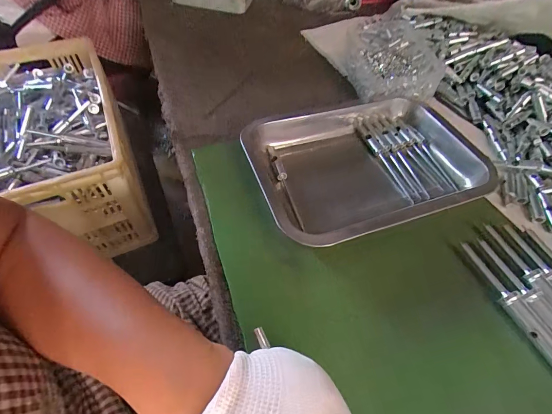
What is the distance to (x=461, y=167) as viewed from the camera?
371 millimetres

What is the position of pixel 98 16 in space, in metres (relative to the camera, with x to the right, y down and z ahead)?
(-0.453, -0.485, 0.799)

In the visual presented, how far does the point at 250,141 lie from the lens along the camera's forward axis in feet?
1.264

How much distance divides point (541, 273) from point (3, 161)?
0.787 m

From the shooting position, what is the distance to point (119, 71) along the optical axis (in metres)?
1.040

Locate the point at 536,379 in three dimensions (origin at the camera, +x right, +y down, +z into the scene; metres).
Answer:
(0.213, 0.141, 0.256)

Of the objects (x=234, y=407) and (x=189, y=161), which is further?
(x=189, y=161)

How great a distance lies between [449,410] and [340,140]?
1.006 feet

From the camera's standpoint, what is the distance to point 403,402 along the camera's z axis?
248 mm

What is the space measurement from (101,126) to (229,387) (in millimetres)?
598

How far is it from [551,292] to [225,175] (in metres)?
0.346

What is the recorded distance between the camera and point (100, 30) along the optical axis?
830mm

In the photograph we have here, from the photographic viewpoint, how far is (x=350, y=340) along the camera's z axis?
0.272m

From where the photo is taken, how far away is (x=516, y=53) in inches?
18.30

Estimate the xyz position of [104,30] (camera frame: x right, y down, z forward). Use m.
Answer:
(-0.448, -0.461, 0.822)

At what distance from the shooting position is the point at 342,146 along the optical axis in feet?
1.358

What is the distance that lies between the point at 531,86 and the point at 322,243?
411 mm

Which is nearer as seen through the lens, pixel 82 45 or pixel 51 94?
pixel 51 94

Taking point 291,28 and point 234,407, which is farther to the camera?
point 291,28

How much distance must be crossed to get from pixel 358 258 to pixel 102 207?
1.634ft

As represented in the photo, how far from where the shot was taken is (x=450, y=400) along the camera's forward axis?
9.84 inches

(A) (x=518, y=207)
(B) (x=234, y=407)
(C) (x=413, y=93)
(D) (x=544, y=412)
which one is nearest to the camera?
(B) (x=234, y=407)

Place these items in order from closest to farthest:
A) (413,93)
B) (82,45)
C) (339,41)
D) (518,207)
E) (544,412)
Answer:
(544,412) → (518,207) → (413,93) → (339,41) → (82,45)
